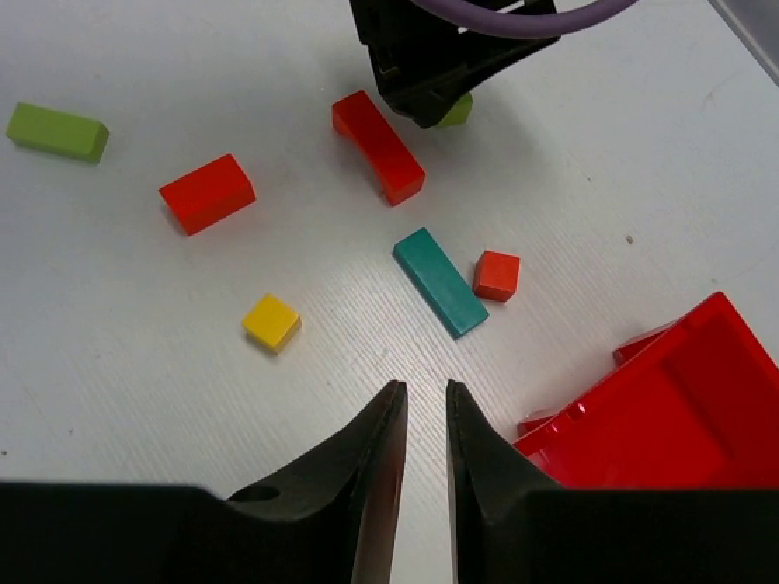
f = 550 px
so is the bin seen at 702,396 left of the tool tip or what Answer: no
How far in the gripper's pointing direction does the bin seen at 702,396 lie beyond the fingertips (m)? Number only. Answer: 0.123
